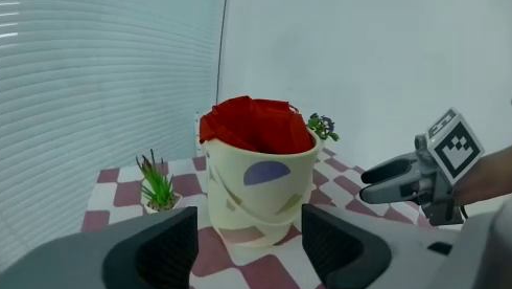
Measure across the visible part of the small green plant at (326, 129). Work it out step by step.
Physical size ≈ 13.2 cm
Endpoints: (310, 115), (337, 138)
Apparent size = √((337 − 310)² + (138 − 115)²) = 35 px
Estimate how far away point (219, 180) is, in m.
0.20
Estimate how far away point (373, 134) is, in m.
0.75
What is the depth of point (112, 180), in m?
0.31
